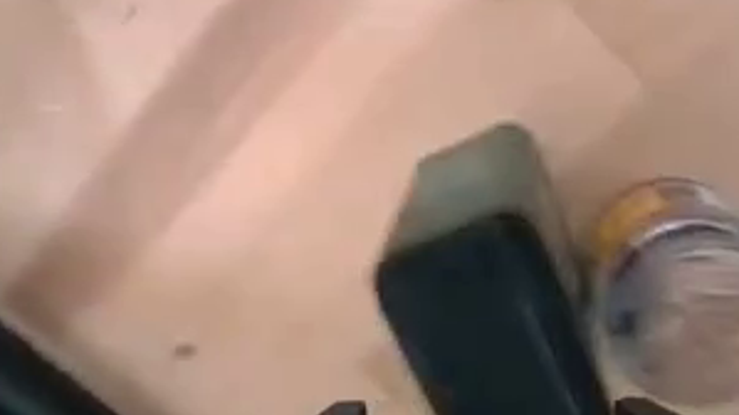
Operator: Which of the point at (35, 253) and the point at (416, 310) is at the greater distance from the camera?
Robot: The point at (35, 253)
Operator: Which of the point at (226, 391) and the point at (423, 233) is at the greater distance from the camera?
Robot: The point at (226, 391)
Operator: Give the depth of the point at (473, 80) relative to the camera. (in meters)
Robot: 0.208 m
